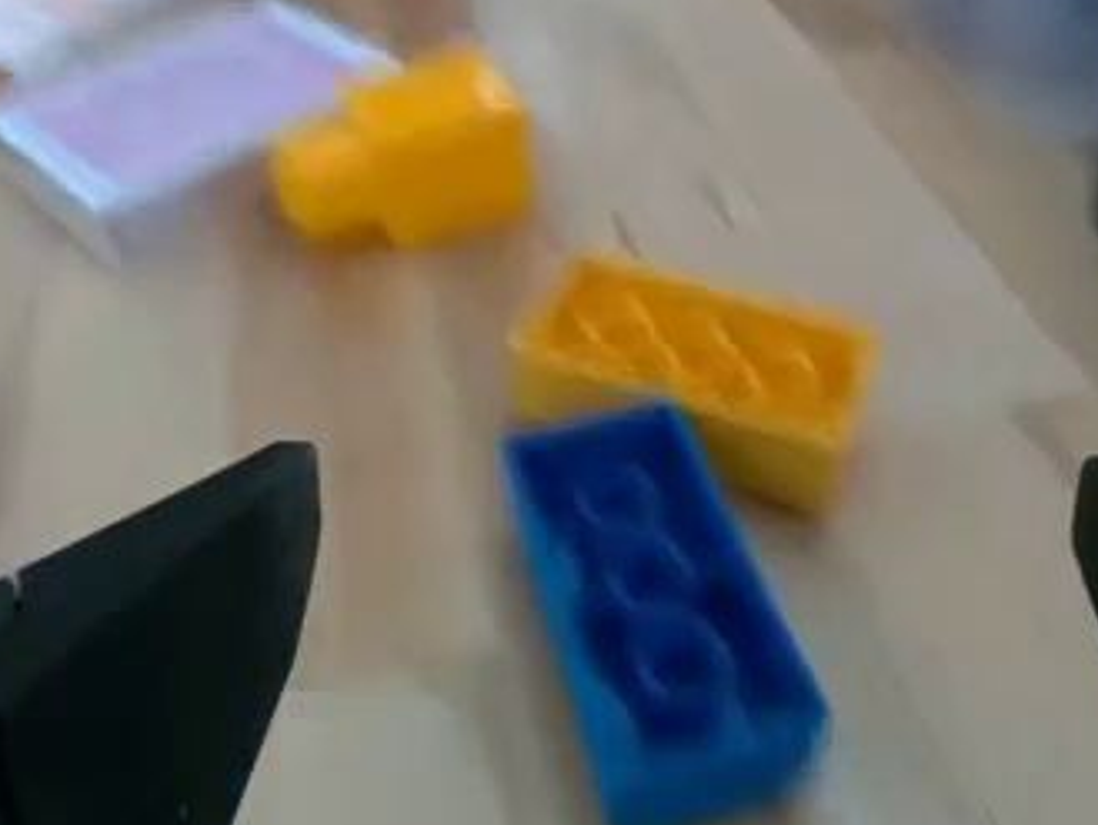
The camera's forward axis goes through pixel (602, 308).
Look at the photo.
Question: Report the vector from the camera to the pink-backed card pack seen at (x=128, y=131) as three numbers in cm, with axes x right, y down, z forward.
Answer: (-11.9, -4.5, 27.2)

